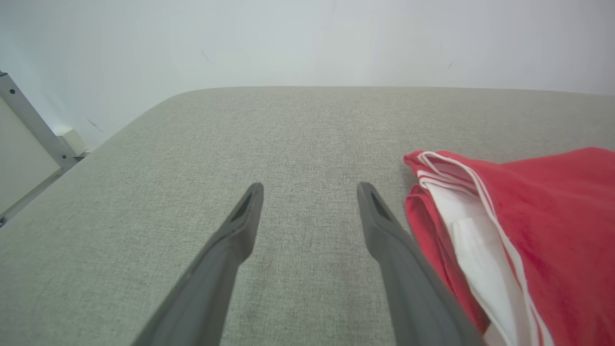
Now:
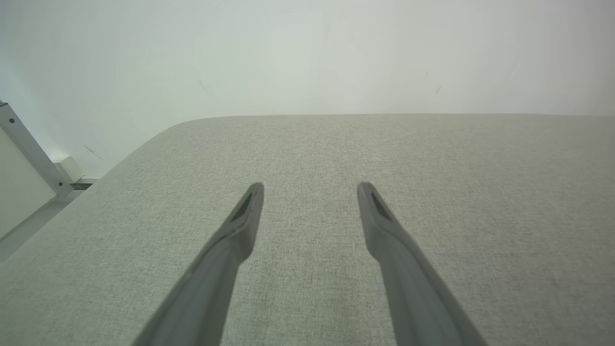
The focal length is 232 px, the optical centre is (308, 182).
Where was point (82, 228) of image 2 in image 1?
[79, 192]
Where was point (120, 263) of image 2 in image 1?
[115, 224]
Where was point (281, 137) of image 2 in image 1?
[283, 106]
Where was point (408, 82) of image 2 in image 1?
[419, 55]
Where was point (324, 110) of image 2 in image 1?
[329, 83]
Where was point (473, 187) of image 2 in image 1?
[483, 158]
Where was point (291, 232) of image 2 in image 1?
[290, 198]
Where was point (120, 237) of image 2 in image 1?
[117, 200]
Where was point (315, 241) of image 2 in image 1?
[315, 207]
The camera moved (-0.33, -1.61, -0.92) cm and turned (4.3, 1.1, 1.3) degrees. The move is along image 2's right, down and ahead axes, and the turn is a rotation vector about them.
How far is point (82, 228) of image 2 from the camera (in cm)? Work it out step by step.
In image 1: (79, 192)
Lens distortion: too large to triangulate
Depth ≈ 22.9 cm
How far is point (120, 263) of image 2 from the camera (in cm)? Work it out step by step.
In image 1: (115, 224)
Lens distortion: too large to triangulate
Depth ≈ 19.2 cm
